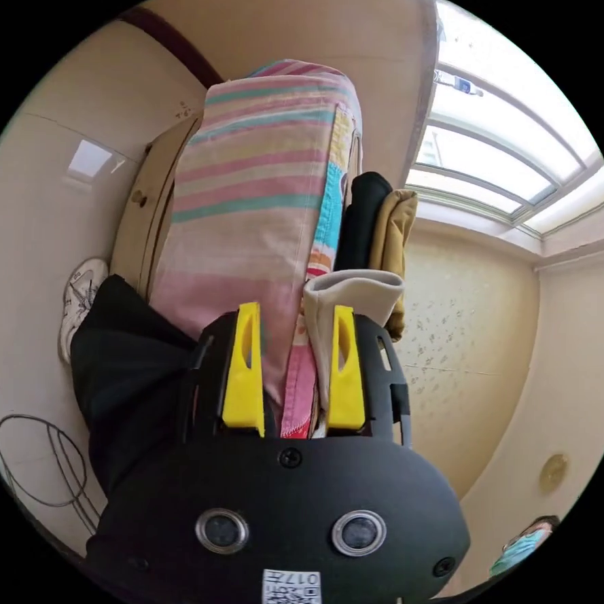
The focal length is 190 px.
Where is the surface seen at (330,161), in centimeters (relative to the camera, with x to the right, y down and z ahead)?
(4.6, -22.7, 26.1)

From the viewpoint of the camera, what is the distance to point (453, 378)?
1608mm

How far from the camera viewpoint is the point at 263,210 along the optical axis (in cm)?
27.6

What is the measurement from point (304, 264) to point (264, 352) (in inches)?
5.27

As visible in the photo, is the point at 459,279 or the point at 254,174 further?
the point at 459,279

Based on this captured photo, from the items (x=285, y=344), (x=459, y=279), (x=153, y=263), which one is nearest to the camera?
(x=285, y=344)

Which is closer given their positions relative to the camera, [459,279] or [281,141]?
[281,141]

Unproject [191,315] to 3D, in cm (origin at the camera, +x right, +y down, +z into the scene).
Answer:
(-18.9, 2.2, 29.8)

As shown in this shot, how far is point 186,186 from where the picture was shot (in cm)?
32.1

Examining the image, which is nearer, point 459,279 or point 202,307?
point 202,307

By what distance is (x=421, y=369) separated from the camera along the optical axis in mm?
1728

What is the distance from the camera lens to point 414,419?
5.558ft

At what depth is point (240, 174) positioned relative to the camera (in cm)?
28.9

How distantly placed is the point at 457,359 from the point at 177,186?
2.492 metres

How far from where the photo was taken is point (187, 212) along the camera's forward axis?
1.081 ft

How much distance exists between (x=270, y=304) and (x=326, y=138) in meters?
0.294

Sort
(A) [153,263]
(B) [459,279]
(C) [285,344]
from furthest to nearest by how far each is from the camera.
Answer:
(B) [459,279] → (A) [153,263] → (C) [285,344]

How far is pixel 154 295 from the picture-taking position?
0.340 metres

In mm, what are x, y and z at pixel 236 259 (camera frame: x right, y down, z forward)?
(-101, -65, 282)

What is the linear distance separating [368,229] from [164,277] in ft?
1.338

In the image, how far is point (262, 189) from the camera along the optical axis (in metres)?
0.279

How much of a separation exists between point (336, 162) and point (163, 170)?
1.581 ft

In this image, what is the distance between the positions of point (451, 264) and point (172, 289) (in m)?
2.289
